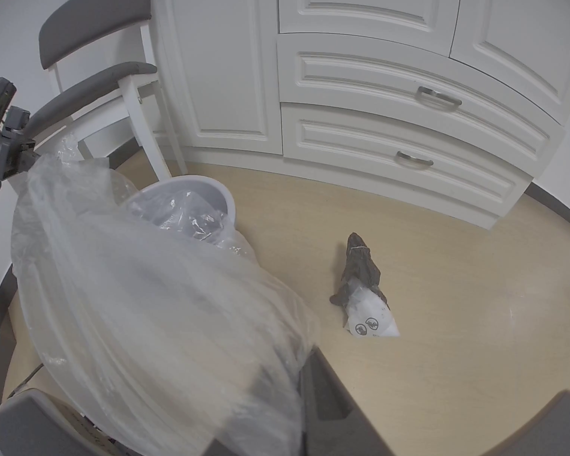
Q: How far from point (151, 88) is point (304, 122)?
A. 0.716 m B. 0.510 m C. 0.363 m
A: B
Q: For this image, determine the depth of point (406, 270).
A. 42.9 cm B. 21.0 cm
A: A
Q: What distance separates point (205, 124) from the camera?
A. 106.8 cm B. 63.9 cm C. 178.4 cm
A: B
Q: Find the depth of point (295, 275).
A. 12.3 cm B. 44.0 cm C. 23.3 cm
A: B
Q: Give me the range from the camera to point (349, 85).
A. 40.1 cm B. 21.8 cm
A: A
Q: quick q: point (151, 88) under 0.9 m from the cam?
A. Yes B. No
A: A
